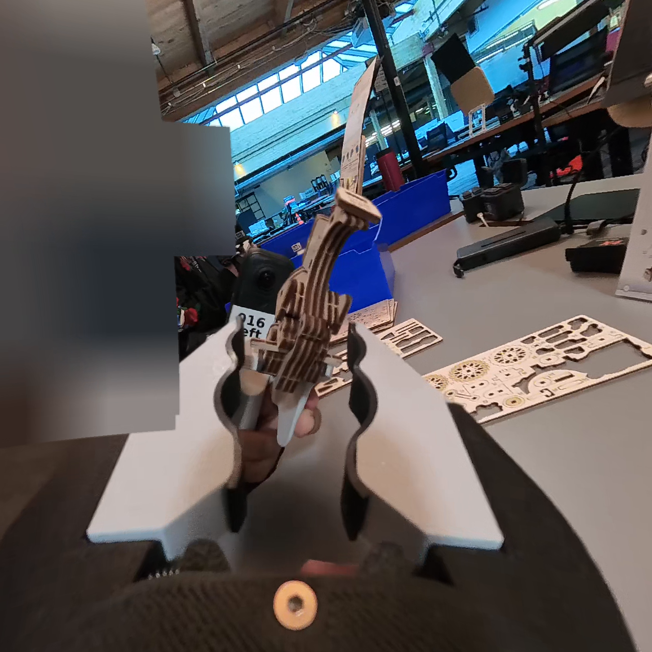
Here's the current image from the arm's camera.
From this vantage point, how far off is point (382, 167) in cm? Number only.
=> 119.0
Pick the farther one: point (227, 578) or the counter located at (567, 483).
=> counter located at (567, 483)
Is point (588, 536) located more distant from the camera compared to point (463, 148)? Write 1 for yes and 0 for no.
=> 0
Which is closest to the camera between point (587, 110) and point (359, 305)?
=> point (359, 305)
